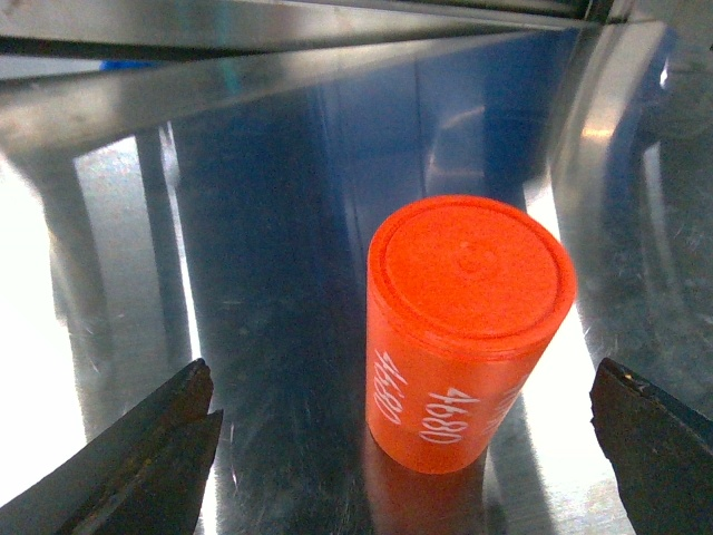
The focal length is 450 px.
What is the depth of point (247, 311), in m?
0.20
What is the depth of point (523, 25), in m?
0.45
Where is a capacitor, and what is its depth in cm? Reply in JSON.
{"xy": [468, 334], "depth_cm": 9.2}
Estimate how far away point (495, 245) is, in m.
0.11
